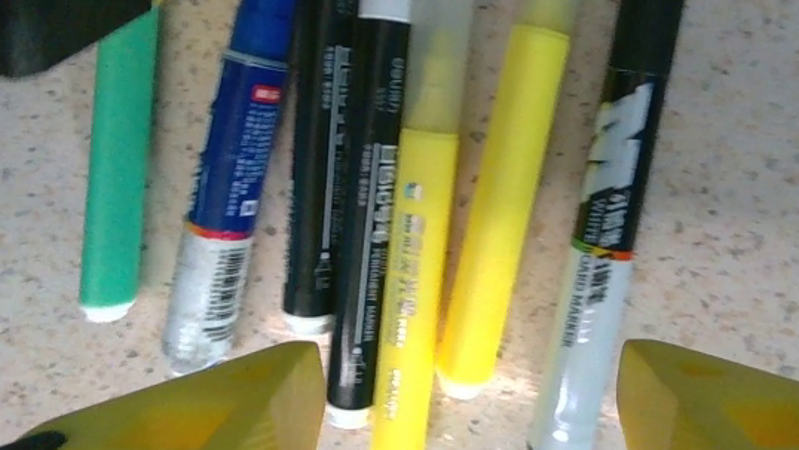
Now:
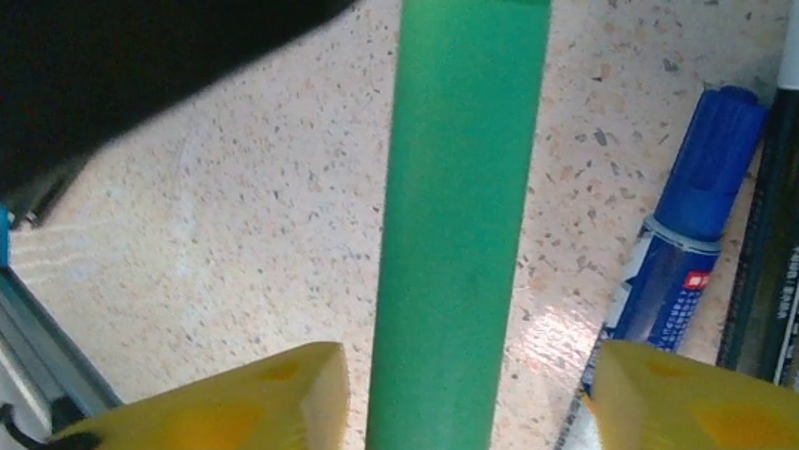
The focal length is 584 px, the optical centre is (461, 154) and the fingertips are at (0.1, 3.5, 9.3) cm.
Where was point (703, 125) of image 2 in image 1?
out of view
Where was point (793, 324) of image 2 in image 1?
[338, 115]
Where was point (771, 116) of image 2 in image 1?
out of view
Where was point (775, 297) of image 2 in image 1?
[319, 93]
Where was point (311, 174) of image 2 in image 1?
out of view
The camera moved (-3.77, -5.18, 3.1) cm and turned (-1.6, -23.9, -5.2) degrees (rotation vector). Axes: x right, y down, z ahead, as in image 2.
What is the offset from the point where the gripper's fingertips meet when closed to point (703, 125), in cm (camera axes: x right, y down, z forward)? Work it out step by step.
Same point in image 1: out of view, so can't triangulate
Depth ~ 13.1 cm
Right of the camera = (x - centre x) * depth / focal length = (703 - 461) * 13.1 / 584 = 5.4 cm
Down from the camera = (y - centre y) * depth / focal length = (125 - 154) * 13.1 / 584 = -0.7 cm
Offset = (right, down, depth) - fingertips = (5.4, -0.7, 13.1) - (0.1, 3.5, 9.3) = (5.3, -4.2, 3.8) cm
Between the fingers? no
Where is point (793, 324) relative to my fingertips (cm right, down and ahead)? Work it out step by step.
Same point in image 1: (338, 115)
Lens distortion: small
Without the rotation = (338, 115) rotated by (1.6, 23.9, 5.2) degrees = (590, 98)
Disparity in y = 98 - 324 = -226 px
Pixels from centre = 98 - 154 = -56 px
Depth = (focal length * move down - pixels from centre * move ahead) / disparity = (584 * (-5.18) - (-56) * 3.1) / (-226) = (-3025.12 - (-173.6)) / (-226) = -2851.52 / (-226) = 12.6 cm
Right of the camera = (x - centre x) * depth / focal length = (793 - 461) * 12.6 / 584 = 7.2 cm
Down from the camera = (y - centre y) * depth / focal length = (324 - 154) * 12.6 / 584 = 3.7 cm
Offset = (right, down, depth) - fingertips = (7.2, 3.7, 12.6) - (0.1, 3.5, 9.3) = (7.1, 0.2, 3.3) cm
Between the fingers? no
